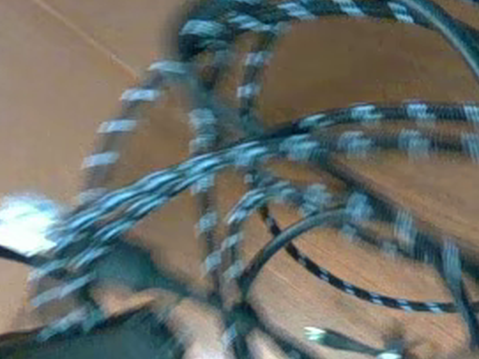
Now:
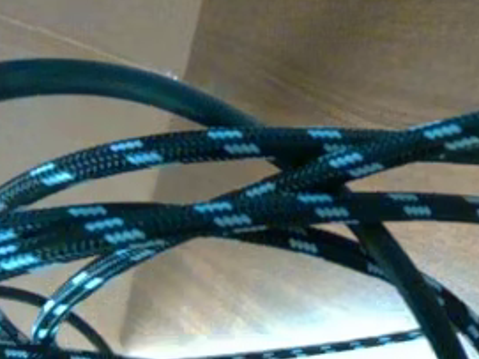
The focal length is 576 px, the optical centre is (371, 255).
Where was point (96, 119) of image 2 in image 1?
[55, 97]
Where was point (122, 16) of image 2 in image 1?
[119, 8]
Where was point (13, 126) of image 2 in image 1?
out of view
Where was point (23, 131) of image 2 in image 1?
out of view
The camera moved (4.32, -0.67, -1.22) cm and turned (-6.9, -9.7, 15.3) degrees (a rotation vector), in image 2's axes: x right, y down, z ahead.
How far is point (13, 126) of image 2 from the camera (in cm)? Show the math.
Match in image 1: out of view, so can't triangulate
Depth by eye ≈ 66.7 cm
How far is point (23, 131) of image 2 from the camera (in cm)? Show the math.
Match in image 1: out of view, so can't triangulate
Depth by eye ≈ 67.6 cm
